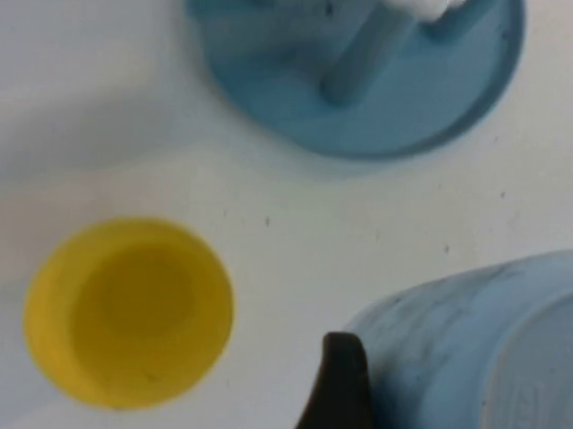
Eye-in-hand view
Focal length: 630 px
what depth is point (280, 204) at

about 36.1 centimetres

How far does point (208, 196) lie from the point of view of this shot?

about 35.6 centimetres

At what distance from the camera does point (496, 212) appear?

about 37.7 centimetres

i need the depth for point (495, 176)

about 38.1 centimetres

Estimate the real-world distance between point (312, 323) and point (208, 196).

about 9.3 centimetres

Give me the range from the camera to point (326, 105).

about 37.3 centimetres

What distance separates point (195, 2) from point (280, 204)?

about 12.9 centimetres

